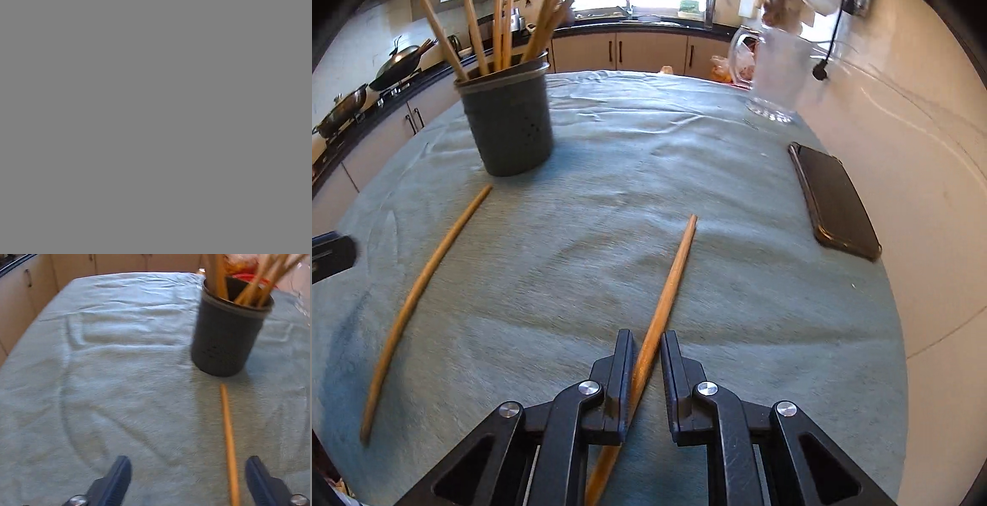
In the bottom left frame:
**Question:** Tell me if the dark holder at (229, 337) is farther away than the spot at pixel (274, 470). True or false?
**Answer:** True

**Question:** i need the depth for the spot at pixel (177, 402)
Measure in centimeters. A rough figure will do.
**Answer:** Its depth is about 21 cm.

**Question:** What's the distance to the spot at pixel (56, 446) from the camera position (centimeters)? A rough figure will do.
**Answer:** It's about 18 cm away.

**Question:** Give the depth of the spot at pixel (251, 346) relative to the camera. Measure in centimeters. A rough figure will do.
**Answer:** The depth is 21 cm.

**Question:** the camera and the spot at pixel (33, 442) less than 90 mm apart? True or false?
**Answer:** False

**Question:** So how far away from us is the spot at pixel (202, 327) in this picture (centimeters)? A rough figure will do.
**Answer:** Around 21 cm.

